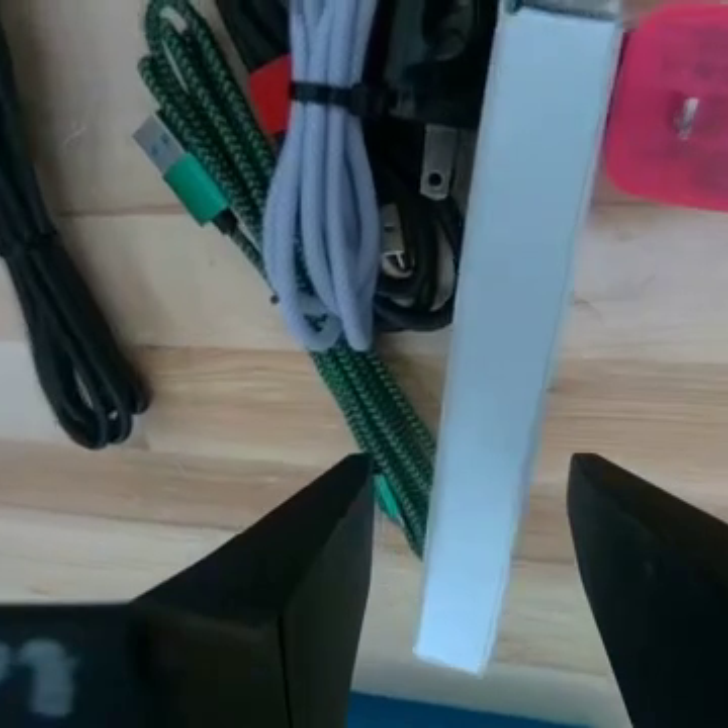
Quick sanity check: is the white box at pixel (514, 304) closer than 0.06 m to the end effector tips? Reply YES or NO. YES.
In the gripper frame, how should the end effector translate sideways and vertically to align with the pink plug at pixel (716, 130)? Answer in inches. Right by 1.7 in / up by 2.2 in.
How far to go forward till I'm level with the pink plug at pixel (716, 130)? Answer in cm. 2.7 cm.
